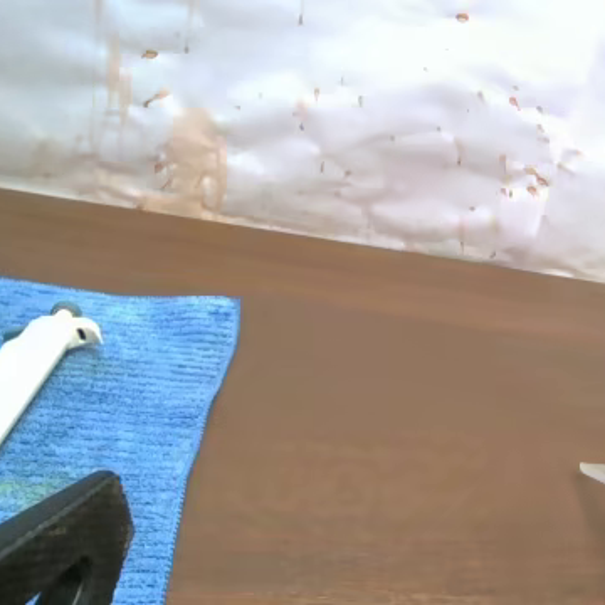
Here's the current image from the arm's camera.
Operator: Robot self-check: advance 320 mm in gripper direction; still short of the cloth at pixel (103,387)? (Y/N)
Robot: N.
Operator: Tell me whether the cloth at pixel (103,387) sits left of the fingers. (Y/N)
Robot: Y.
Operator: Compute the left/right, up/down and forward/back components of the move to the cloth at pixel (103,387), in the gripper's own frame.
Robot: Left by 187 mm / down by 126 mm / forward by 202 mm.
